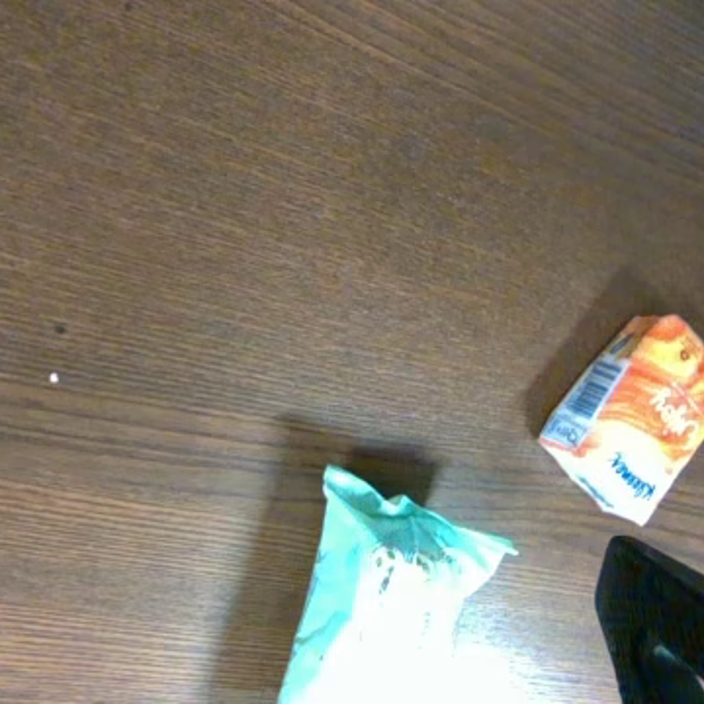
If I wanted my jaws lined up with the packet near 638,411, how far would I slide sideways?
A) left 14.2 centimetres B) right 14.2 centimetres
B)

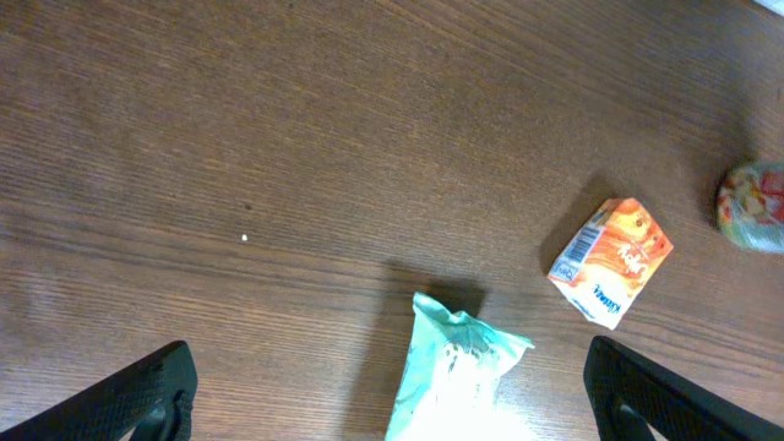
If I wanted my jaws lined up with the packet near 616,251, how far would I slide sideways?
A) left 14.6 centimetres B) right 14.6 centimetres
B)

